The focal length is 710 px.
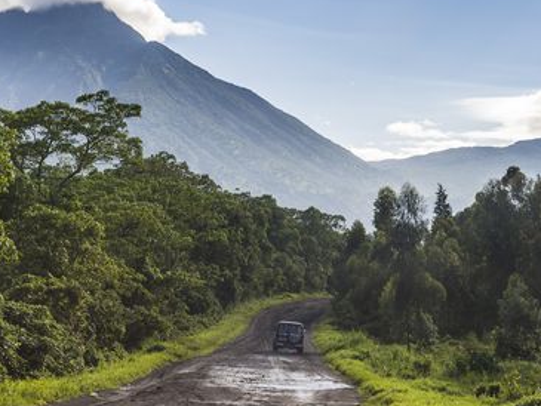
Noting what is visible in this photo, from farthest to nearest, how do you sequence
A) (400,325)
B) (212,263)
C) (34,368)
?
1. (212,263)
2. (400,325)
3. (34,368)

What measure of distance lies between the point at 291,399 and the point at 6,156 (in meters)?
12.2

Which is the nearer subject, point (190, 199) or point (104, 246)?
point (104, 246)

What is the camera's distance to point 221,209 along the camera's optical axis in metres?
78.1

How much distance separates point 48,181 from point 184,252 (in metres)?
22.6

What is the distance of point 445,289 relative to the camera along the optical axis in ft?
201

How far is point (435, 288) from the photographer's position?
180ft

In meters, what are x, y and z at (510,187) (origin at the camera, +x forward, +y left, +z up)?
(67.77, -22.79, 1.47)

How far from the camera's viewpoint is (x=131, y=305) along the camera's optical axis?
150ft

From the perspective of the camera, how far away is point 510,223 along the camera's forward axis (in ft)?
215

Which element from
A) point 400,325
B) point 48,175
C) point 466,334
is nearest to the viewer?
point 48,175

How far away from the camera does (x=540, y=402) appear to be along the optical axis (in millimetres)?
22922

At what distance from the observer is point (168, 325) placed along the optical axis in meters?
47.8

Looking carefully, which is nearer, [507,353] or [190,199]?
[507,353]

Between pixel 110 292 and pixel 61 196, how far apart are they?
21.5 feet

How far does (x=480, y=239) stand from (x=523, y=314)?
20.9 metres

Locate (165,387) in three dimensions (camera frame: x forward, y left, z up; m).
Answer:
(24.86, 3.65, -6.40)

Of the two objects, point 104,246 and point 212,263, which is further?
point 212,263

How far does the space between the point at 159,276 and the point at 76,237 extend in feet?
45.5

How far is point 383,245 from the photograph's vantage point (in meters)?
74.8

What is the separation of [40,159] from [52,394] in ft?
55.7

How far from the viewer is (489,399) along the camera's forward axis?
2518 centimetres

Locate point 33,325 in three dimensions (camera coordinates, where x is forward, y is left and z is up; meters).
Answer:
(26.54, 8.78, -4.53)
